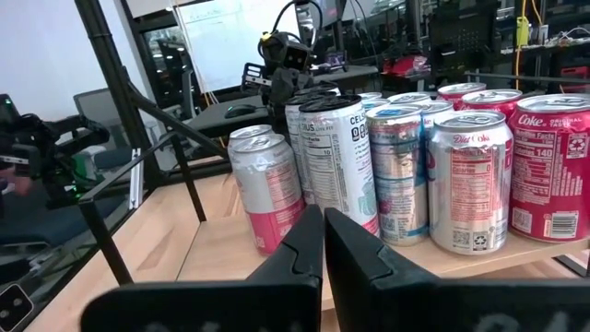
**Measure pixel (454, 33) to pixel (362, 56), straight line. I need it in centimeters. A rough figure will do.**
roughly 126 centimeters

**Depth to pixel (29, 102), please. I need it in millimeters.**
roughly 2657 millimeters

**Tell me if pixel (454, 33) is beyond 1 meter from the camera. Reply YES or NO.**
YES

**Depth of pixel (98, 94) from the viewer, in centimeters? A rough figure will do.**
roughly 286 centimeters

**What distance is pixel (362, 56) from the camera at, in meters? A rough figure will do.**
roughly 3.33 meters

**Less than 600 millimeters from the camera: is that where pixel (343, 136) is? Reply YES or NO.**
YES

